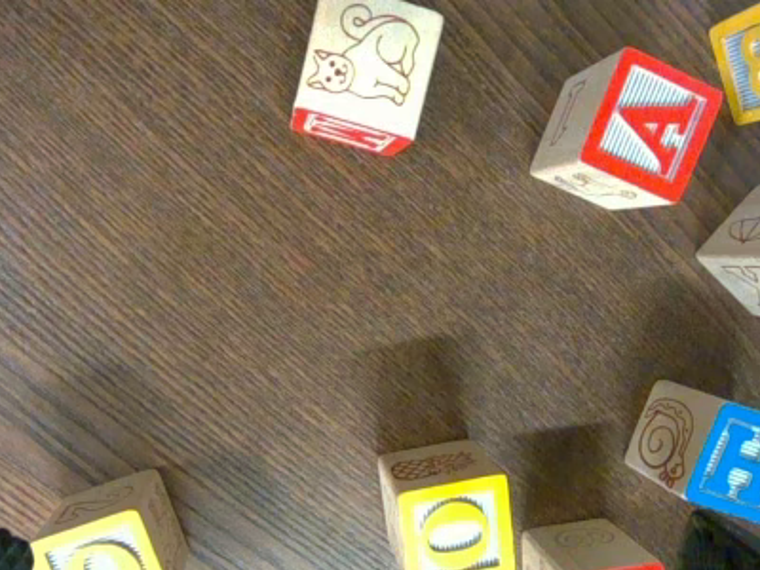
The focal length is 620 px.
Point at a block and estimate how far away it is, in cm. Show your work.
Pixel: (627, 132)
Edges: (557, 100), (696, 162)
Apparent size = sqrt((696 - 557)^2 + (162 - 100)^2) = 152 px
True size: about 4.2 cm
Depth = focal length * true size / apparent size = 620 * 4.2 / 152 = 17.1 cm
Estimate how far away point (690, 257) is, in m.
0.197
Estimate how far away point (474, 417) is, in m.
0.197
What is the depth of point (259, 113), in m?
0.179
